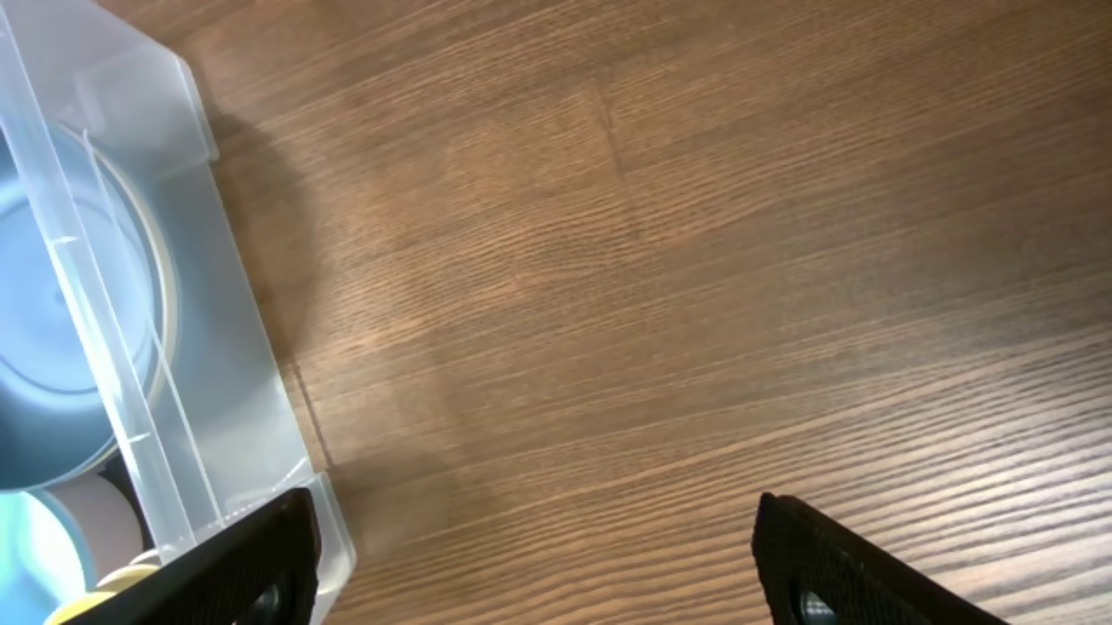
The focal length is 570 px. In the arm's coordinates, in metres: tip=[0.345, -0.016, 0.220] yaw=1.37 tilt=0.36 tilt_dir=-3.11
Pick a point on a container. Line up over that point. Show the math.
Container: at (98, 87)
Going straight down, the gripper lands at: (588, 340)
Error right in the picture ~ -0.228 m
Error up in the picture ~ 0.126 m
Picture right, in the arm's axes = (cos(yaw), sin(yaw)) = (cos(1.37), sin(1.37)) = (0.199, 0.980)
Picture up, in the arm's axes = (-sin(yaw), cos(yaw)) = (-0.980, 0.199)
Move = error right * picture right + error up * picture up = -0.228 * (0.199, 0.980) + 0.126 * (-0.980, 0.199) = (-0.169, -0.198) m
Goal = tip + move = (0.345, -0.016) + (-0.169, -0.198) = (0.176, -0.214) m
Length of the move = sqrt((-0.169)**2 + (-0.198)**2) = 0.260 m
Already lined up (within 0.02 m)? 0.260 >= 0.02, so no
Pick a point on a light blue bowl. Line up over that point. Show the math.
Light blue bowl: at (56, 431)
Going straight down, the gripper lands at: (588, 340)
Error right in the picture ~ -0.305 m
Error up in the picture ~ -0.053 m
Picture right, in the arm's axes = (cos(yaw), sin(yaw)) = (cos(1.37), sin(1.37)) = (0.199, 0.980)
Picture up, in the arm's axes = (-sin(yaw), cos(yaw)) = (-0.980, 0.199)
Move = error right * picture right + error up * picture up = -0.305 * (0.199, 0.980) + (-0.053) * (-0.980, 0.199) = (-0.009, -0.309) m
Goal = tip + move = (0.345, -0.016) + (-0.009, -0.309) = (0.336, -0.325) m
Length of the move = sqrt((-0.009)**2 + (-0.309)**2) = 0.309 m
Already lined up (within 0.02 m)? 0.309 >= 0.02, so no
